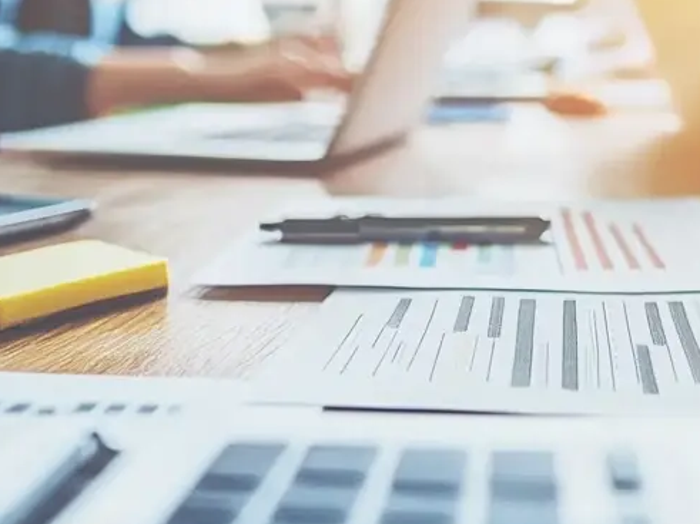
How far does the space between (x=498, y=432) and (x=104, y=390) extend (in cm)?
13

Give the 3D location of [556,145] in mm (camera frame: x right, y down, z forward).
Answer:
(202, -113, 1123)

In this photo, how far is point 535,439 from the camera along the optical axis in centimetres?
34

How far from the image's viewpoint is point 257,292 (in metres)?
0.54

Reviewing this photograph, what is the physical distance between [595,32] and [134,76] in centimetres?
206

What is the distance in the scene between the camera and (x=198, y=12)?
10.4 feet

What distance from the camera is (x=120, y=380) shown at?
0.41m

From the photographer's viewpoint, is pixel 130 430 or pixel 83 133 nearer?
pixel 130 430

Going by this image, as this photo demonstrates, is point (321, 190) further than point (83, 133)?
No

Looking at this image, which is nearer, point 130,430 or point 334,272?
point 130,430

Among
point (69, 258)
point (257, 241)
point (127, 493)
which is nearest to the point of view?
point (127, 493)

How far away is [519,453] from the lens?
327 mm

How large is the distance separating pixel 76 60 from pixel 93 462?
0.96m

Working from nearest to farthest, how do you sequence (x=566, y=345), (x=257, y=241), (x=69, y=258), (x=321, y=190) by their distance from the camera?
(x=566, y=345), (x=69, y=258), (x=257, y=241), (x=321, y=190)

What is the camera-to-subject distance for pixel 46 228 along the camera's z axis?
67 centimetres

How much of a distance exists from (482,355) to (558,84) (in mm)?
1409

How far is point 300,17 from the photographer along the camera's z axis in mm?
3481

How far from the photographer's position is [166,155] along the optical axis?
988 millimetres

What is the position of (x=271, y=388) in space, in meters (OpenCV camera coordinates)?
(-0.02, 0.04, 0.39)

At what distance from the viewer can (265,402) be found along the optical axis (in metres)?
0.38

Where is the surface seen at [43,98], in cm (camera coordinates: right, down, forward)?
(-30, -16, 121)

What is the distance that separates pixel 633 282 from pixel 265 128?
724 mm

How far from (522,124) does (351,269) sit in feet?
2.55
